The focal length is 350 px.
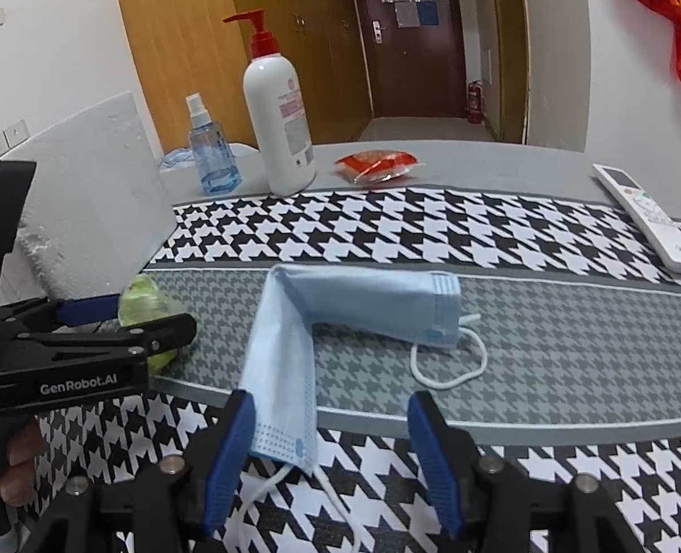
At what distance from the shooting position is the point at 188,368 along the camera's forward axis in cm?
18.5

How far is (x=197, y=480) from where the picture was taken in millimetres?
67

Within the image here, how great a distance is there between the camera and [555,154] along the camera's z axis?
0.371 metres

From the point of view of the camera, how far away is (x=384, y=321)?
0.164 metres

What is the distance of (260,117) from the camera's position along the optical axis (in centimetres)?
29.3

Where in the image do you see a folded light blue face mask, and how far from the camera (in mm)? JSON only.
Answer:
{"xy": [339, 297], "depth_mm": 162}

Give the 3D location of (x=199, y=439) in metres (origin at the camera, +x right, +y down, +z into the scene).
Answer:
(-0.040, 0.045, 0.083)

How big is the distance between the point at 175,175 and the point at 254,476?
1.687ft

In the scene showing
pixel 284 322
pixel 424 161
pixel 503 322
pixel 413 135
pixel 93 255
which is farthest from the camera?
pixel 413 135

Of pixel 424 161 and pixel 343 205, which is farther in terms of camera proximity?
pixel 424 161

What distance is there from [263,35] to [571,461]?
0.385 meters

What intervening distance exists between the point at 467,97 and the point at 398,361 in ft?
12.174

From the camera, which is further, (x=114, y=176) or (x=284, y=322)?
(x=114, y=176)

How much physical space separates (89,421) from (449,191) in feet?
1.127

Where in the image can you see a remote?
[650, 213]

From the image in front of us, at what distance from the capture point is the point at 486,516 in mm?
57

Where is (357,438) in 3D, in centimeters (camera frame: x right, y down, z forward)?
(0.8, 7.1, 13.9)

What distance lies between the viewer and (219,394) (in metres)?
0.167

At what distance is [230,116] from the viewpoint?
1.339m

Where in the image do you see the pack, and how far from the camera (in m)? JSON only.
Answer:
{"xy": [148, 306], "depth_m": 0.174}
